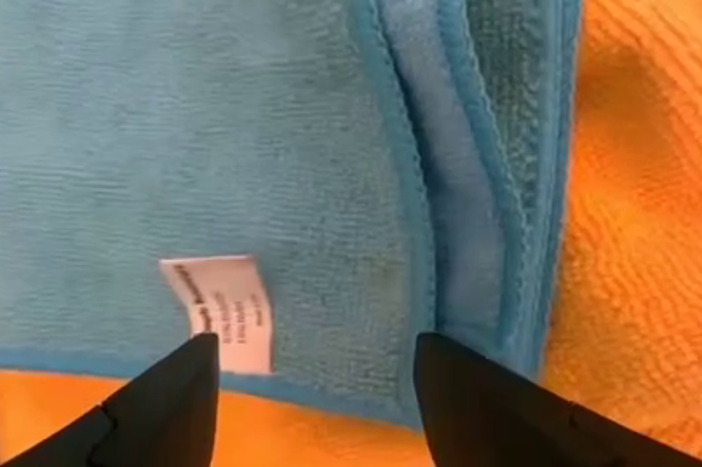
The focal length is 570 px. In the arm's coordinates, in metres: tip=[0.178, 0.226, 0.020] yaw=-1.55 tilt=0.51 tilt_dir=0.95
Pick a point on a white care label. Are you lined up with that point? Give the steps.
White care label: pixel (216, 311)
Going straight down, the gripper lands at: (347, 338)
Offset right in the image ≈ -0.031 m
Offset up in the image ≈ 0.005 m
Image right, in the arm's axes = (cos(yaw), sin(yaw)) = (cos(-1.55), sin(-1.55)) = (0.021, -1.000)
Image up, in the arm's axes = (-sin(yaw), cos(yaw)) = (1.000, 0.021)
Move = offset right × image right + offset up × image up = -0.031 × (0.021, -1.000) + 0.005 × (1.000, 0.021) = (0.004, 0.031) m
New position = tip + move = (0.178, 0.226) + (0.004, 0.031) = (0.182, 0.257) m
Distance to move = √(0.004² + 0.031²) = 0.031 m
Lined up (within 0.02 m)? 0.031 ≥ 0.02, so no
